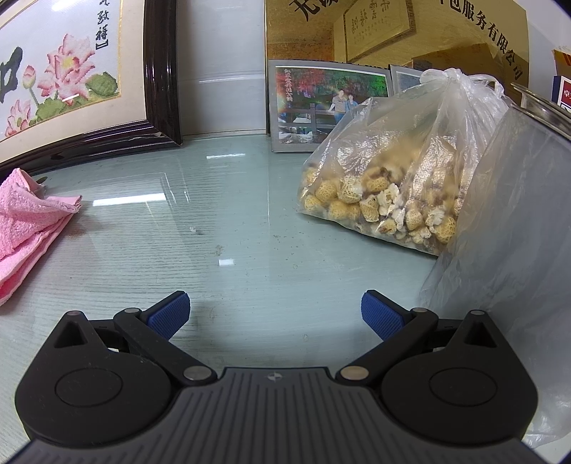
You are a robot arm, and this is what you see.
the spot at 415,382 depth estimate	4.8 cm.
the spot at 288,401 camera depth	4.8 cm.
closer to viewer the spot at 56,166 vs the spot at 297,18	The spot at 297,18.
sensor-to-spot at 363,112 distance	19.4 cm.
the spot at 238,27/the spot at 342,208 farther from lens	The spot at 238,27.
